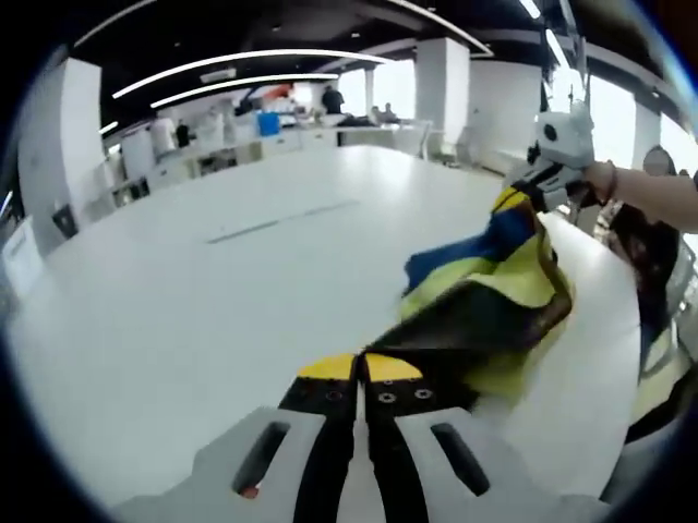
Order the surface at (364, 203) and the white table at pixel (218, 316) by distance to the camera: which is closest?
Pretty sure it's the white table at pixel (218, 316).
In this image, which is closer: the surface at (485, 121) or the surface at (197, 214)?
The surface at (197, 214) is closest.
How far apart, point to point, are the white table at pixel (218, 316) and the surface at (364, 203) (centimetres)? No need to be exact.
approx 32cm
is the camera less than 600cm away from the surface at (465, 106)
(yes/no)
yes
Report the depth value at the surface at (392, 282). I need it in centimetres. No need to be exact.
Maybe 25cm.
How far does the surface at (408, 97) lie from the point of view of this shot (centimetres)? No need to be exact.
Its depth is about 413cm.
